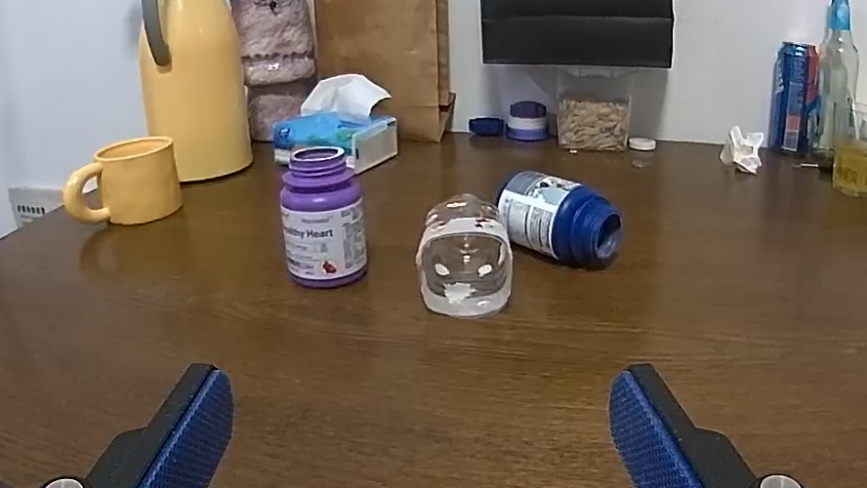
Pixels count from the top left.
how wide the blue-capped jar @ x=568, y=222 is?
61 millimetres
What's the end-to-end length of the blue-capped jar @ x=568, y=222?
105 millimetres
Not the pixel distance, the real one: how far is the yellow mug @ x=140, y=186 from the purple bottle @ x=319, y=200?
276 millimetres
Which is closer: the blue-capped jar @ x=568, y=222, the yellow mug @ x=140, y=186?
The blue-capped jar
